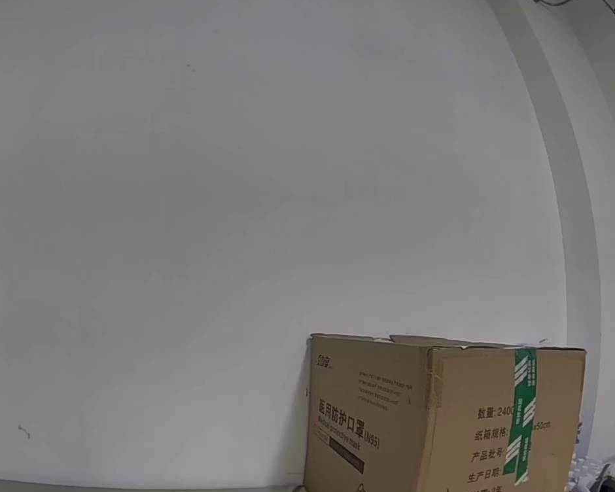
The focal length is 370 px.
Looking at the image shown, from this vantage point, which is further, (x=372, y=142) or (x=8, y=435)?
(x=372, y=142)

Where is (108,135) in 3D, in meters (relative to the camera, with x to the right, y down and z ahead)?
(-0.615, -0.401, 1.094)

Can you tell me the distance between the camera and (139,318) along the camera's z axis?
1.003 m

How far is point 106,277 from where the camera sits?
995 millimetres

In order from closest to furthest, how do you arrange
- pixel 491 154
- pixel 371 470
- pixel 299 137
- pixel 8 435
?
pixel 371 470 → pixel 8 435 → pixel 299 137 → pixel 491 154

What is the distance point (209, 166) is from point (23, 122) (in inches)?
26.80

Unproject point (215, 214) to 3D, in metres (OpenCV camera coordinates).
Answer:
(-0.281, -0.102, 1.149)

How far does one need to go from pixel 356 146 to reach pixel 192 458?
1.214 meters

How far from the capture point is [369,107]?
1449 millimetres

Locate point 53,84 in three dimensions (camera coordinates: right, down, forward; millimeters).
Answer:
(-831, -649, 1070)

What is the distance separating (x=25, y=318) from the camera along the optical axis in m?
0.879

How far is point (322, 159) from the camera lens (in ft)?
4.331

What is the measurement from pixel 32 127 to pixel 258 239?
34.33 inches

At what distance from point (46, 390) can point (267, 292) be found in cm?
76.6

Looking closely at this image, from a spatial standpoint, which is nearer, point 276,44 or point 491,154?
point 276,44

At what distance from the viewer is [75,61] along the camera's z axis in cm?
111.6

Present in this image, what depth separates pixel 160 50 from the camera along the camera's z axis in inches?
48.38

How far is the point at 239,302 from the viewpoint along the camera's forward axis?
111.8 cm

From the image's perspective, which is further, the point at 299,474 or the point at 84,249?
the point at 299,474

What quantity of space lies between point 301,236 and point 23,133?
1009mm

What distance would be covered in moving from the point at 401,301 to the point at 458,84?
3.705 feet

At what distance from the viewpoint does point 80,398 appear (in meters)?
0.887

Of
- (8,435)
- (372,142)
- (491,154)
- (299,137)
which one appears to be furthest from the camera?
(491,154)
